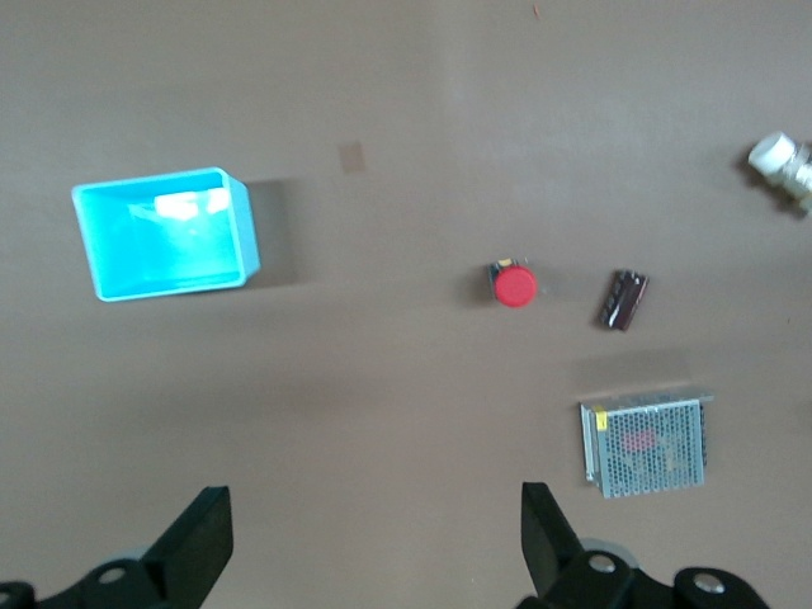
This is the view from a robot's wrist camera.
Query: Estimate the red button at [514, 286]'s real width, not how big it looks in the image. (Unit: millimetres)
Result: 40 mm
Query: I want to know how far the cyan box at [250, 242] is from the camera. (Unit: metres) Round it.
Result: 0.50 m
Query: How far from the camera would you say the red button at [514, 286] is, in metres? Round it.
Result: 0.45 m
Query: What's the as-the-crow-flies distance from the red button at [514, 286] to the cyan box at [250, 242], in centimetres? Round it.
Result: 26 cm
